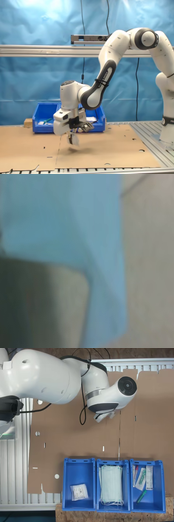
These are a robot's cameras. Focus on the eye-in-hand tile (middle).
Quick one: depth of the spot at pixel <147, 249> in mm? A rough figure will do. 153mm
The spot at pixel <72, 339>: more than 92mm from the lens or not? Return a boolean. True
Give the 3D distance separating the spot at pixel <72, 339> and the spot at pixel <8, 261>. (in mm) A rough figure will do. 30mm
